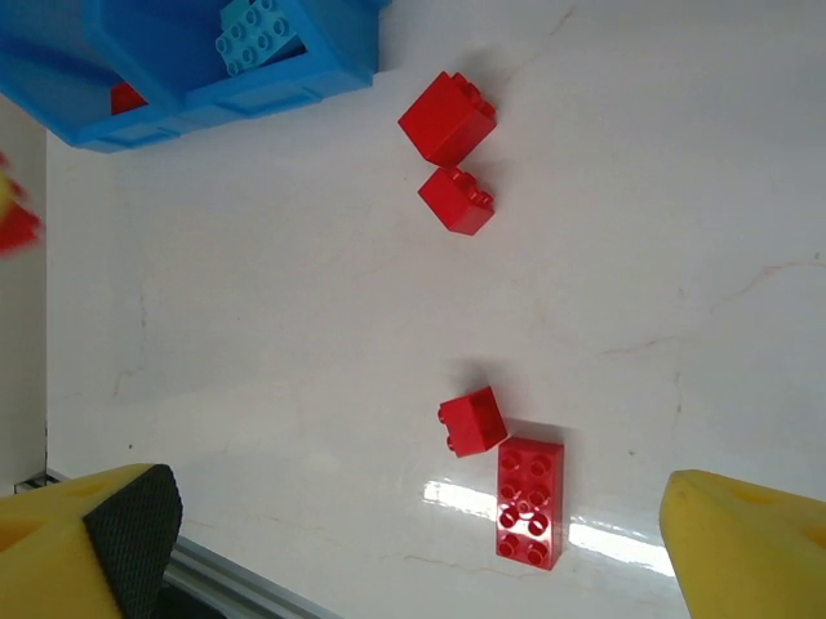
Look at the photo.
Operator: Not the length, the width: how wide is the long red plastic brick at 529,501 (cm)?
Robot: 3.4 centimeters
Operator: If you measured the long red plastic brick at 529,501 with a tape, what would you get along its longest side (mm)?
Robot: 65 millimeters
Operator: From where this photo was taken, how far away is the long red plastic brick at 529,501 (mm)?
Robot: 268 millimeters
